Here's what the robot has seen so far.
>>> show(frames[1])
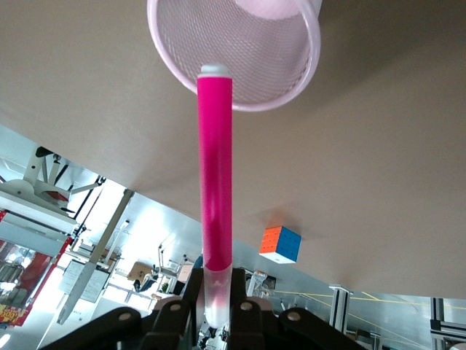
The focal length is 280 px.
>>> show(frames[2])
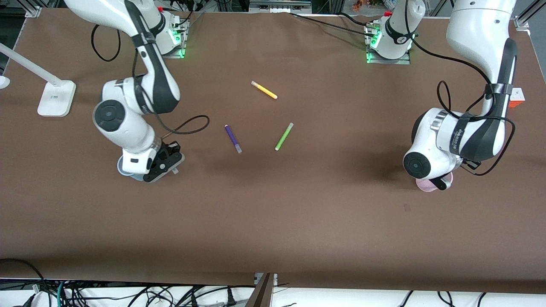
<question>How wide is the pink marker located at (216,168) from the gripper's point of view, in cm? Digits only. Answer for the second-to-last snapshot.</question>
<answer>1.3</answer>
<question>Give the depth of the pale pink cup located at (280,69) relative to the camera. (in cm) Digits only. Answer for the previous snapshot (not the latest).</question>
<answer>17.4</answer>
